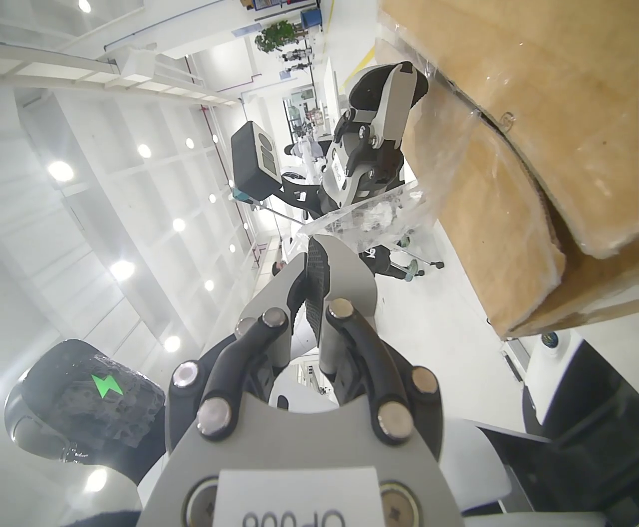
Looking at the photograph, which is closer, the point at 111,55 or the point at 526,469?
the point at 526,469

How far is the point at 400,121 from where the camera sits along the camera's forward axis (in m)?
0.170

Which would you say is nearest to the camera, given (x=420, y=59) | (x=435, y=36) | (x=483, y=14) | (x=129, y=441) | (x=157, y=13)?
(x=483, y=14)

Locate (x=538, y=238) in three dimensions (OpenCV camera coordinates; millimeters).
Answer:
(105, -7, 104)

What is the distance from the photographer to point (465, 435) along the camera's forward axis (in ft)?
1.500

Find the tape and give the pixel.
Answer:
(379, 214)

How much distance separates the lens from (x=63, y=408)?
1.075 ft

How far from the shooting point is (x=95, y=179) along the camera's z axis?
4351 mm

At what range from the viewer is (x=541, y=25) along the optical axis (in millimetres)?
73

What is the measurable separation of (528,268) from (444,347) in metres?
2.316

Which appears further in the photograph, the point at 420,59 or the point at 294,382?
the point at 294,382

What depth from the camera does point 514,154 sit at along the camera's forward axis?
108mm

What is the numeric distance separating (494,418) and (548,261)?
1932 millimetres

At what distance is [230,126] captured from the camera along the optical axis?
722.3 cm

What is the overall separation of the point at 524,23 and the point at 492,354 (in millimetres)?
1789

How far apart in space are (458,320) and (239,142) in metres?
2.006

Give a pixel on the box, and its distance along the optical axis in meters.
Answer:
(539, 125), 0.087 meters

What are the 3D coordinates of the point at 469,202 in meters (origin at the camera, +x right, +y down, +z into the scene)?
(0.108, -0.035, 0.160)

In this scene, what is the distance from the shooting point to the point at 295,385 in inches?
18.70
